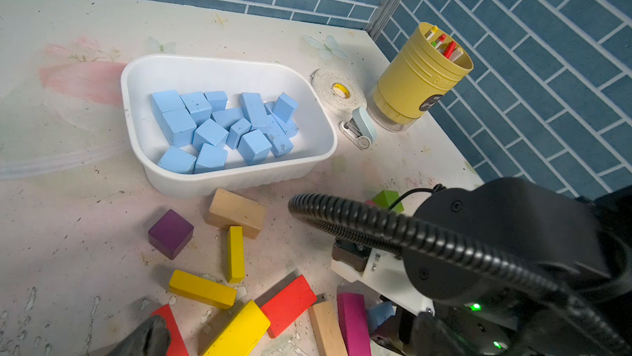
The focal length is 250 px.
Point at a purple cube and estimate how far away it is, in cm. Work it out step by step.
Position in the image: (170, 233)
Opposite edges: (156, 222), (185, 245)
Span in pixels = sqrt((185 - 156)^2 + (245 - 222)^2) = 37 px
True span: about 3.3 cm
Distance = focal length * true span / span in pixels = 250 * 3.3 / 37 = 22.3 cm
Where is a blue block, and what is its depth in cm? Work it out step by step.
Position in the image: (178, 162)
Opposite edges: (163, 154), (194, 169)
Span in pixels = sqrt((194 - 163)^2 + (169 - 154)^2) = 34 px
True span: about 3.6 cm
Distance = focal length * true span / span in pixels = 250 * 3.6 / 34 = 26.5 cm
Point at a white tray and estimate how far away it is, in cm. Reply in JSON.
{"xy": [155, 73], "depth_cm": 29.8}
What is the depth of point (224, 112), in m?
0.355
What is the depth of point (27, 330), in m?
0.191
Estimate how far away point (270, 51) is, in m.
0.502
